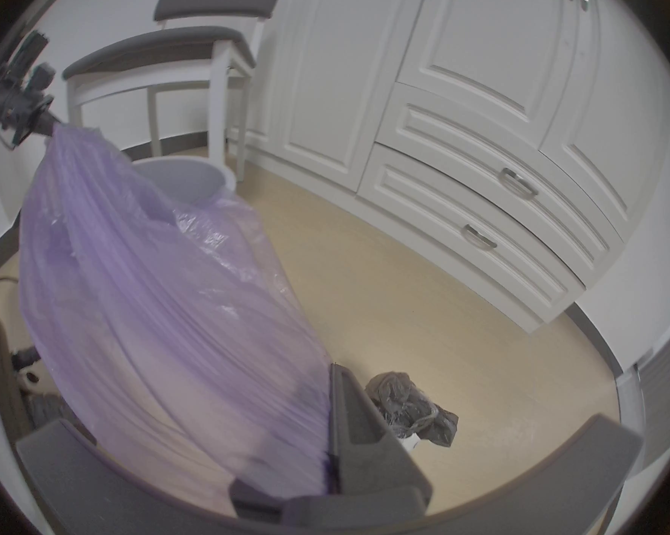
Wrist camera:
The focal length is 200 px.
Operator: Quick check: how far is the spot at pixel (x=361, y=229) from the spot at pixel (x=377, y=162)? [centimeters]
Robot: Roughly 21.8 centimeters.
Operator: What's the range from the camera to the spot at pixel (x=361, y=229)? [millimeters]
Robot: Roughly 645 millimeters.
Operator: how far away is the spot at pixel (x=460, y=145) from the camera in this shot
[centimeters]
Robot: Roughly 39.6 centimeters.
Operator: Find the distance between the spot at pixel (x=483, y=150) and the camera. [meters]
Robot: Roughly 0.370 meters.
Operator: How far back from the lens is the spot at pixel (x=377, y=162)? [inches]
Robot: Roughly 21.4 inches.
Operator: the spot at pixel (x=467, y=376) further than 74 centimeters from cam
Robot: No.
